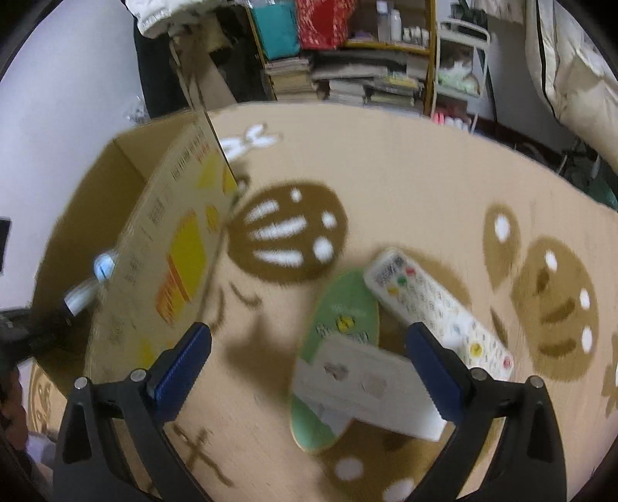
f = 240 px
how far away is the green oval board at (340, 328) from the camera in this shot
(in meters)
Roughly 0.164 meters from the viewpoint.
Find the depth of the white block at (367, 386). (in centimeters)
Roughly 13.0 centimeters.
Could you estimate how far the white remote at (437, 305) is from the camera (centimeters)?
It's about 14.9 centimeters away.
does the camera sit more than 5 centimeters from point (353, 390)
yes
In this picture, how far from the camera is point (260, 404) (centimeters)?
Looks like 14.9 centimeters.
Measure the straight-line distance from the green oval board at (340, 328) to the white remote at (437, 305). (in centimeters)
Close to 7.2 centimeters.
